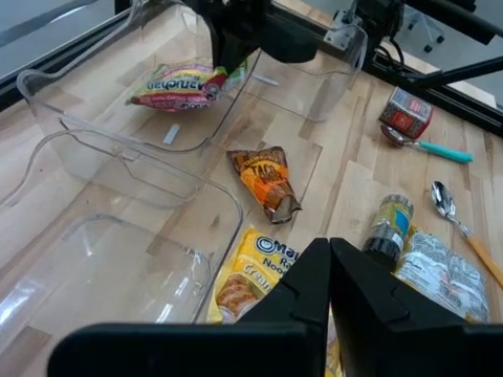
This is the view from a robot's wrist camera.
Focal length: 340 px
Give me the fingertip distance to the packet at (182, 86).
375 mm.
